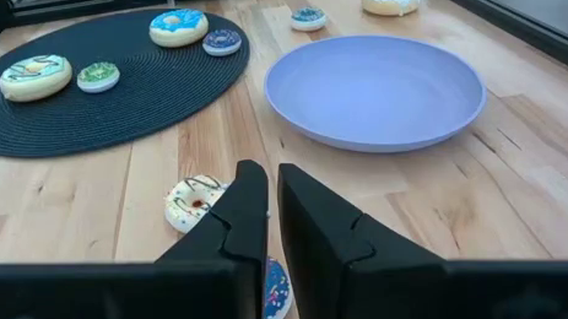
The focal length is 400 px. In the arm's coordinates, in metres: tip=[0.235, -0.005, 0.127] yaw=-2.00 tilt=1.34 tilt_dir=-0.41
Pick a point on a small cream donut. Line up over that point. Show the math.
Small cream donut: at (195, 201)
Spot straight below the gripper: below the picture
Offset right in the picture ≈ -0.048 m
Offset up in the picture ≈ 0.122 m
Picture right, in the arm's axes = (cos(yaw), sin(yaw)) = (cos(-2.00), sin(-2.00)) = (-0.416, -0.909)
Picture up, in the arm's axes = (-sin(yaw), cos(yaw)) = (0.909, -0.416)
Move = offset right · picture right + offset up · picture up = -0.048 · (-0.416, -0.909) + 0.122 · (0.909, -0.416) = (0.131, -0.007) m
Target = tip + move = (0.235, -0.005) + (0.131, -0.007) = (0.366, -0.012) m
Distance to move = √(0.131² + (-0.007)²) = 0.131 m
Already lined up (within 0.02 m)? 0.131 ≥ 0.02, so no
